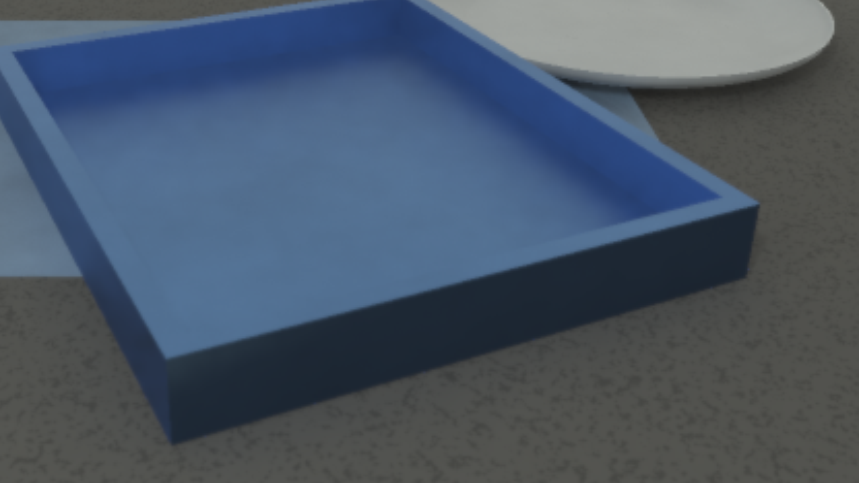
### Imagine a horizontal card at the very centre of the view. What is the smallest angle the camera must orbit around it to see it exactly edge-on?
31°.

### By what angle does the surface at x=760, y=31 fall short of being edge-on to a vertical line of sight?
88°.

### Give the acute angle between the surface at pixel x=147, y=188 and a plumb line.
90°.

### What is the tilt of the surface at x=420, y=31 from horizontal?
89°.

